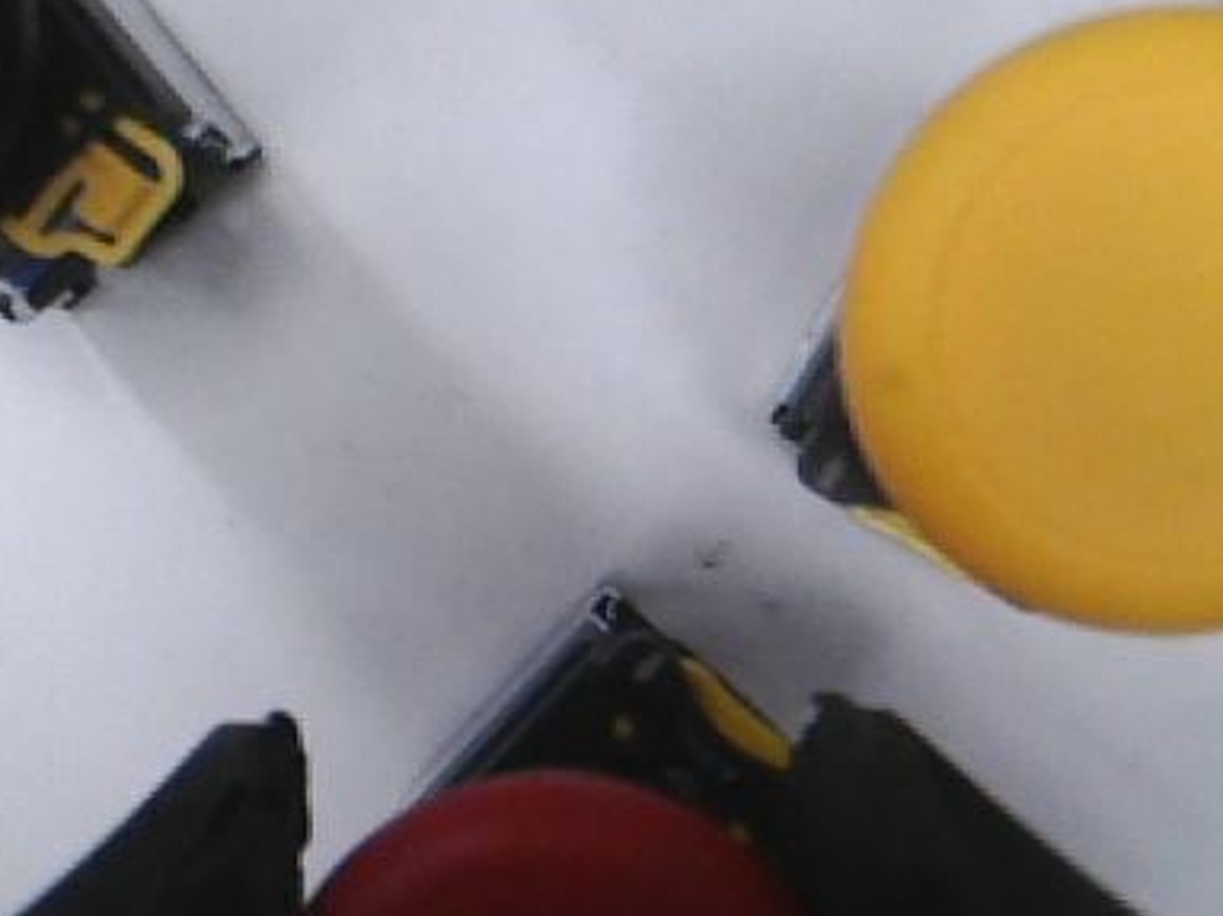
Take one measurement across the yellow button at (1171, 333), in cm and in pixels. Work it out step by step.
Physical size: about 3.7 cm
Endpoints: (1171, 11), (1171, 627)
Size in pixels = 627 - 11 = 616 px
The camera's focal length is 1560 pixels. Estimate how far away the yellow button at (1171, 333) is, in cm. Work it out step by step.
Depth = focal length * physical size / size in pixels = 1560 * 3.7 / 616 = 9.4 cm
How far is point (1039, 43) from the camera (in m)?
0.098
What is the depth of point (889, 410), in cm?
9.7
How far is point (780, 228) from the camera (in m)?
0.170
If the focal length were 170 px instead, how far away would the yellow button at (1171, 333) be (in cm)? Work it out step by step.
Depth = focal length * physical size / size in pixels = 170 * 3.7 / 616 = 1.0 cm
